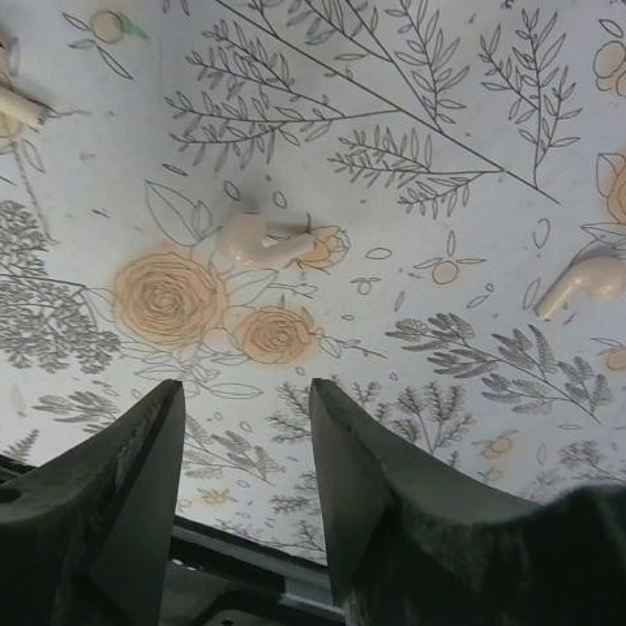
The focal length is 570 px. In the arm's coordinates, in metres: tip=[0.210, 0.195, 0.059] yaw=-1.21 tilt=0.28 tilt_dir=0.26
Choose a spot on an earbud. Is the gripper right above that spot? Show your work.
Earbud: at (599, 274)
Spot straight below the gripper: (243, 279)
Error right in the image ≈ 0.122 m
Error up in the image ≈ 0.002 m
Image right, in the arm's axes = (cos(yaw), sin(yaw)) = (cos(-1.21), sin(-1.21)) = (0.353, -0.936)
Image up, in the arm's axes = (-sin(yaw), cos(yaw)) = (0.936, 0.353)
Move = error right * image right + error up * image up = 0.122 * (0.353, -0.936) + 0.002 * (0.936, 0.353) = (0.045, -0.113) m
Goal = tip + move = (0.210, 0.195) + (0.045, -0.113) = (0.255, 0.082) m
Distance to move = sqrt(0.045^2 + (-0.113)^2) = 0.122 m
Lined up (within 0.02 m)? 0.122 >= 0.02, so no
